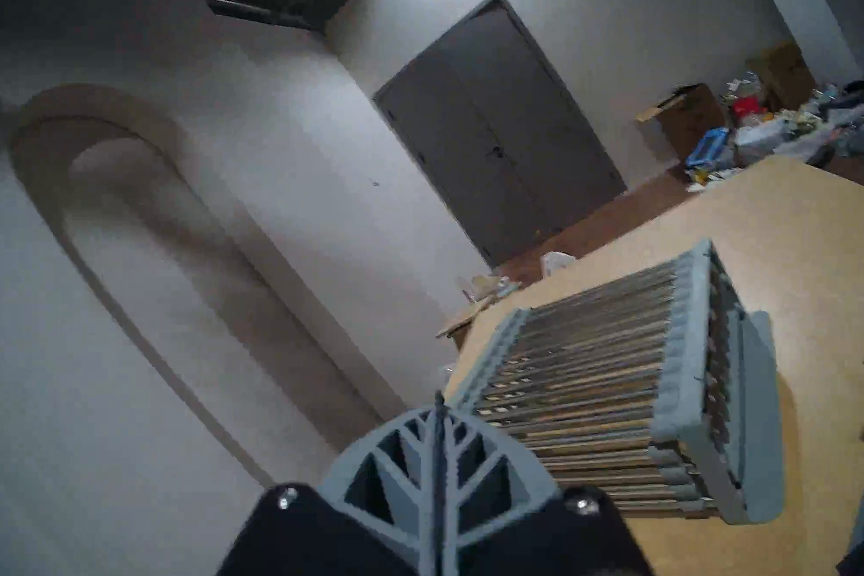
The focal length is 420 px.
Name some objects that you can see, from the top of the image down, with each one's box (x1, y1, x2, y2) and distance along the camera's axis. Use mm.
1. gray double door: [376, 2, 625, 266], 3936 mm
2. brown cardboard box: [746, 42, 817, 109], 2496 mm
3. brown cardboard box: [635, 84, 727, 161], 2872 mm
4. gray rack with rods: [449, 240, 783, 523], 249 mm
5. white plastic bag: [541, 251, 576, 278], 1875 mm

